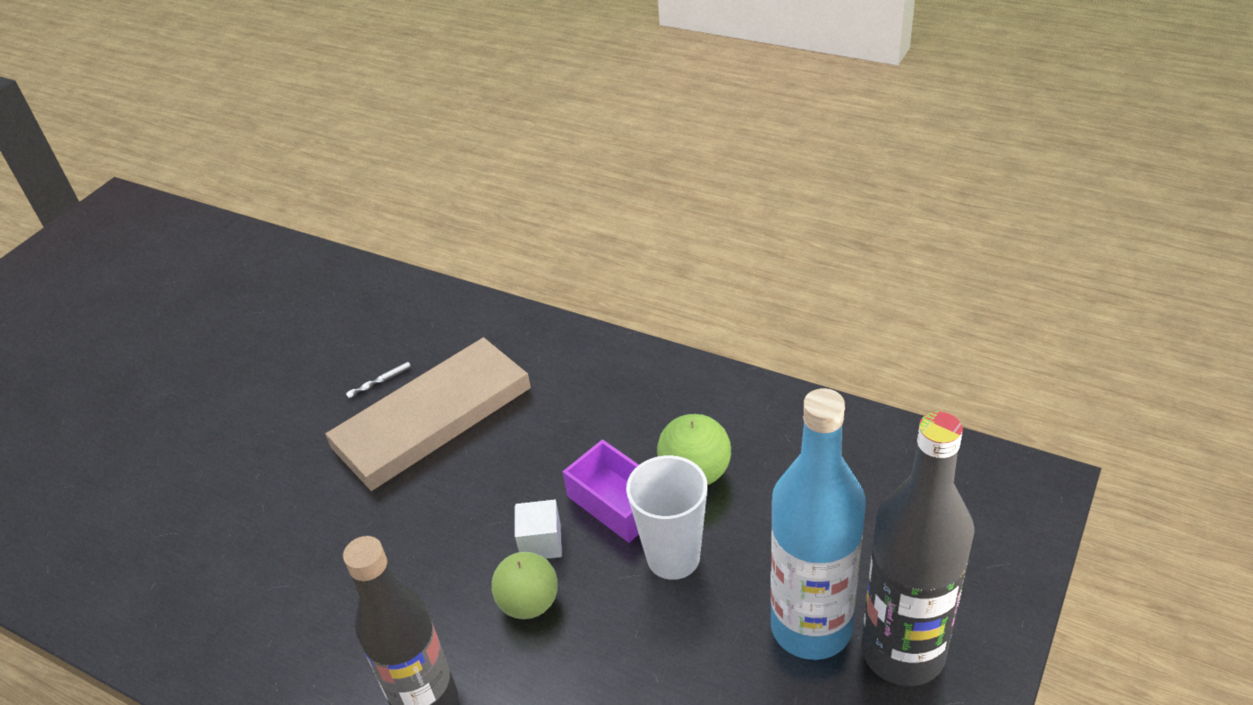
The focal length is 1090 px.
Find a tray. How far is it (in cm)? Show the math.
Pixel: (603, 488)
Edge pixels: (591, 514), (632, 461)
Size in pixels = √((632 − 591)² + (514 − 461)²) = 67 px
True size ≈ 7.1 cm
Distance = focal length × true size ÷ size in pixels = 1090 × 7.1 ÷ 67 = 115.5 cm
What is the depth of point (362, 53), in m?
3.521
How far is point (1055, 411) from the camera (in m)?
2.174
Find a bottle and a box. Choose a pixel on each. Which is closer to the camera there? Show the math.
Bottle: at (396, 632), depth ≈ 87.9 cm
Box: at (427, 412), depth ≈ 123.2 cm
Compare the depths: 87.9 < 123.2
Closer: bottle
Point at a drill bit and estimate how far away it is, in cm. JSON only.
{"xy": [380, 378], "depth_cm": 130.7}
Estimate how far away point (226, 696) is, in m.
1.021
